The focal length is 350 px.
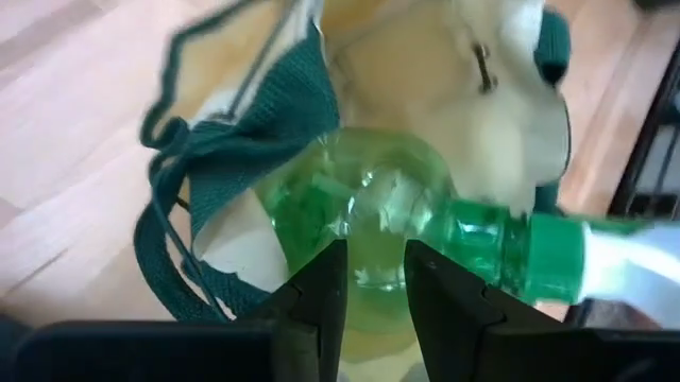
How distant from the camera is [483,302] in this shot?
66mm

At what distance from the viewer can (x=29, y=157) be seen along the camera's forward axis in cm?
17.6

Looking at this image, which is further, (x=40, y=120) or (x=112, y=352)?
(x=40, y=120)

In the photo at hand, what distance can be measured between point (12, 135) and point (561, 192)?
1.517ft

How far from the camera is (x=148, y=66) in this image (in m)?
0.202

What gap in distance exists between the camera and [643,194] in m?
0.416

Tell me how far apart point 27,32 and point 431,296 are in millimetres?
236

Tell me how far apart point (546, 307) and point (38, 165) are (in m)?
0.438

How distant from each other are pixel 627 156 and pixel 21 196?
0.610 metres

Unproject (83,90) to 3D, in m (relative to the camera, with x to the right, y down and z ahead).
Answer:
(-0.143, -0.057, 0.187)

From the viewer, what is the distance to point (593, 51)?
16.64 inches

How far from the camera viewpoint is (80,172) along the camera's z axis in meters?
0.185

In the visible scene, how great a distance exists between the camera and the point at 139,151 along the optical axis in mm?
199

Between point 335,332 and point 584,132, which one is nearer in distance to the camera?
point 335,332

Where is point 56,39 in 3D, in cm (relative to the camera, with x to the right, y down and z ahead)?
(-15.4, -8.3, 18.3)

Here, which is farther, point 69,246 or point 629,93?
point 629,93

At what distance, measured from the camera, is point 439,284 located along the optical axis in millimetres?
76
